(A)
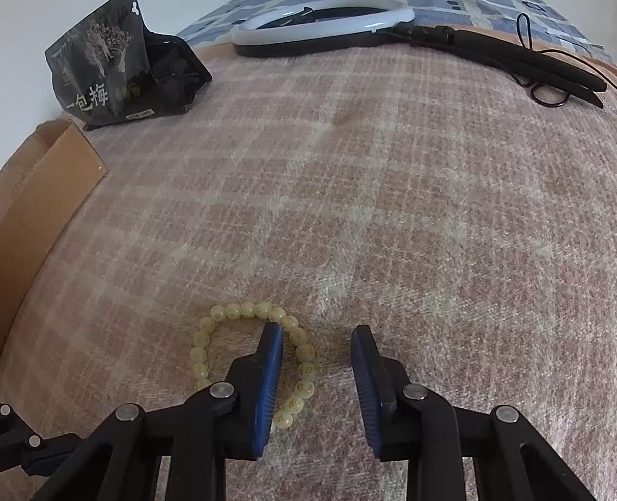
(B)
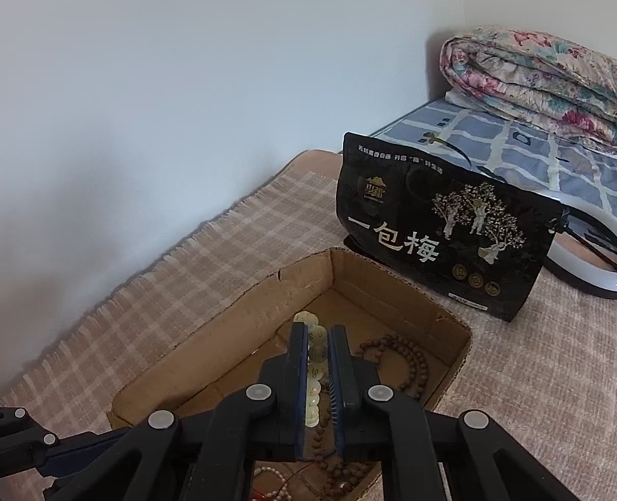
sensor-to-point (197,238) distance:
16.6 in
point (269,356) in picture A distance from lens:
3.7 in
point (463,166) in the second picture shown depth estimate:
21.8 in
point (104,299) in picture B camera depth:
14.2 in
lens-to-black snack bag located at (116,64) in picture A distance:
9.4 in
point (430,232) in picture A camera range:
5.6 in
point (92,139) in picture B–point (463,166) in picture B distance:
24.4 in
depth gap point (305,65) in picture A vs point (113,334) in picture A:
4.9 in
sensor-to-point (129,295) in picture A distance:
6.3 in
